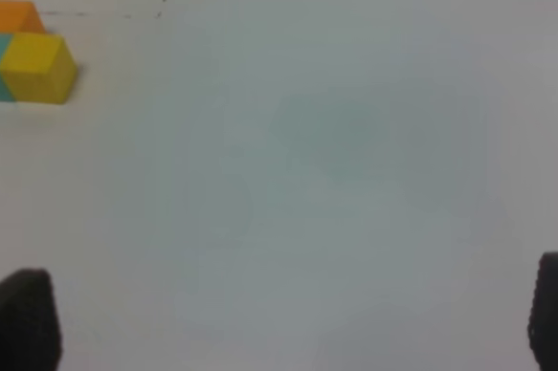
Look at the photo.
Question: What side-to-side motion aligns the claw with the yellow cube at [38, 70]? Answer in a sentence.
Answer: The off-center distance of the yellow cube at [38, 70] from the gripper centerline is 17.2 cm left.

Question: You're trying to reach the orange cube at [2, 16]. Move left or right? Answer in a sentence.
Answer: Relative to the end effector, the orange cube at [2, 16] falls on the left.

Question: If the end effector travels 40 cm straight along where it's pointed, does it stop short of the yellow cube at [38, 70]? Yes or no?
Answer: no

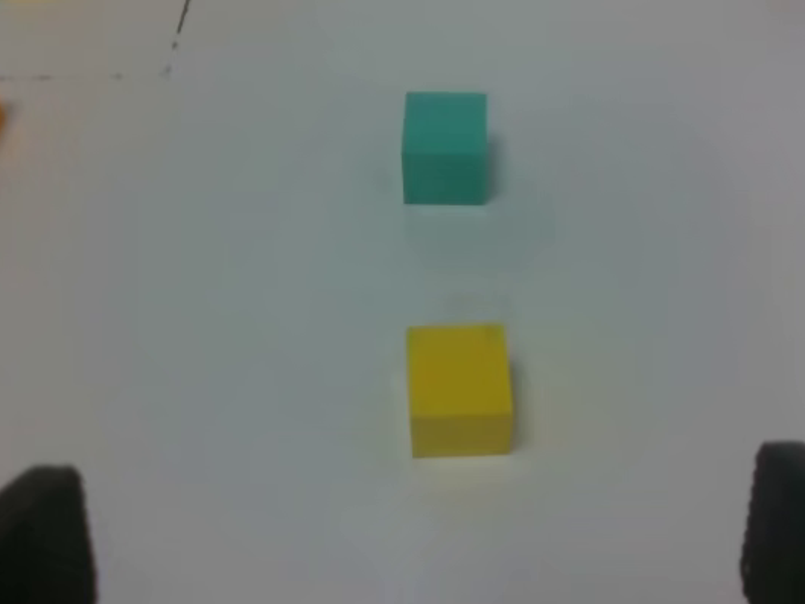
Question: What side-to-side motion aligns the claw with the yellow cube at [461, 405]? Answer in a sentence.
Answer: The off-center distance of the yellow cube at [461, 405] from the gripper centerline is 3.0 cm right.

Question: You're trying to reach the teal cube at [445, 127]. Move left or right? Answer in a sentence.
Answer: Relative to the end effector, the teal cube at [445, 127] falls on the right.

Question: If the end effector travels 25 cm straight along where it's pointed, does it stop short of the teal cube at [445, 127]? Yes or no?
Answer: yes

